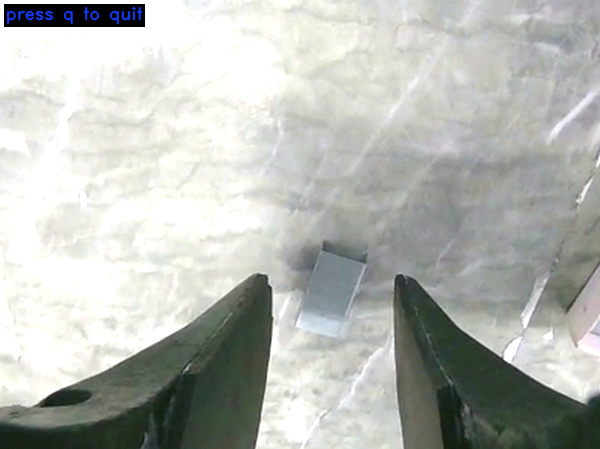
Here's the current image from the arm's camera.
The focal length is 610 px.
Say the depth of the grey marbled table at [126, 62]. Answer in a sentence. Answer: It's roughly 145 millimetres from the lens.
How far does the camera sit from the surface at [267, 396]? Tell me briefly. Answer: Estimated at 191 millimetres.
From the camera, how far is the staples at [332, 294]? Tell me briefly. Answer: Looks like 167 millimetres.
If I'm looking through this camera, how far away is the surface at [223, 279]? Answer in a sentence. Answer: Its depth is about 172 millimetres.
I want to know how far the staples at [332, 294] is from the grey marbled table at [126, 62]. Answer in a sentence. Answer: That's roughly 79 millimetres.
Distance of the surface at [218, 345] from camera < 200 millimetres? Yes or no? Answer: Yes
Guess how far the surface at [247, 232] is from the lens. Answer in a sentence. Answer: It's about 163 millimetres away.
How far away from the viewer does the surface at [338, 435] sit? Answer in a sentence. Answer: Its depth is about 196 millimetres.
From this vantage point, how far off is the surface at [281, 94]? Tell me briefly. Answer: Approximately 144 millimetres.
